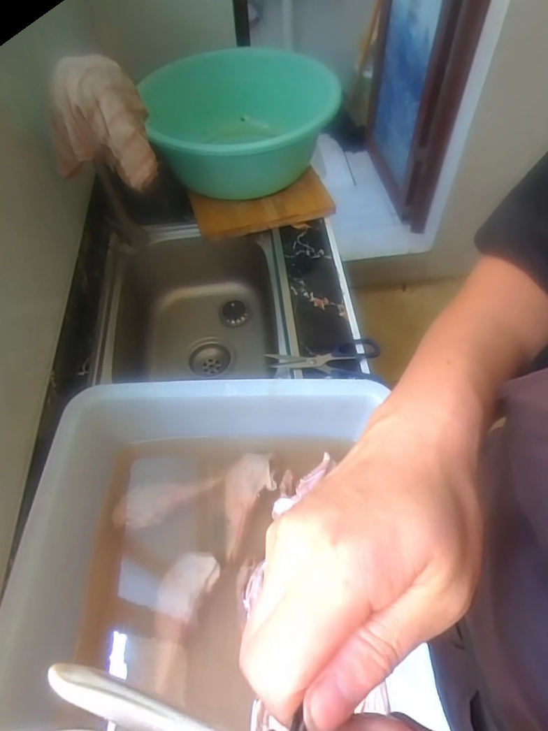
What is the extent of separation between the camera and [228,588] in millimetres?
513

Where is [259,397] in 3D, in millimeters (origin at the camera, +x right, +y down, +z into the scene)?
(-17, 38, 535)

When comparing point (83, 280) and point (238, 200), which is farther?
point (238, 200)

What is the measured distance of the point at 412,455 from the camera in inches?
7.48

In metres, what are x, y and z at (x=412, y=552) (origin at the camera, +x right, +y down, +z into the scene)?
(0.047, 0.064, 0.152)

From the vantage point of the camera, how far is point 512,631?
235mm

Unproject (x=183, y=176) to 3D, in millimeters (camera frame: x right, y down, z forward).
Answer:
(-184, -383, 907)

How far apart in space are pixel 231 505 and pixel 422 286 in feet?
5.486

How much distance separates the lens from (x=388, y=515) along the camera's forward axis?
160 millimetres

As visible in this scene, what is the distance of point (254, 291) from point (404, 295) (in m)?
1.157

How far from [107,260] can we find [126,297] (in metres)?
0.092

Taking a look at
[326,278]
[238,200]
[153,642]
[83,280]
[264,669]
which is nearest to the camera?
[264,669]

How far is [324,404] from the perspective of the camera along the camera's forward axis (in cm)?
54.0

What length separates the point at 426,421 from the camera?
207 mm

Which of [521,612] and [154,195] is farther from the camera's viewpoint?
[154,195]

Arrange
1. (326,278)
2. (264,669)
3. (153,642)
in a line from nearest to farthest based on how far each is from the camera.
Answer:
(264,669) → (153,642) → (326,278)

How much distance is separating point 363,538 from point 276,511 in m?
0.403

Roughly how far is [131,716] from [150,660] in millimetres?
404

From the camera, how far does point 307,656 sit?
0.454 ft

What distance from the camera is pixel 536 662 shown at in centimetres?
22.3

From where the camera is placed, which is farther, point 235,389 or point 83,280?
point 83,280

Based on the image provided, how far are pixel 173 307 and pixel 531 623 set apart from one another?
35.40 inches

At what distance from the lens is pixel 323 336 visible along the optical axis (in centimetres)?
79.7
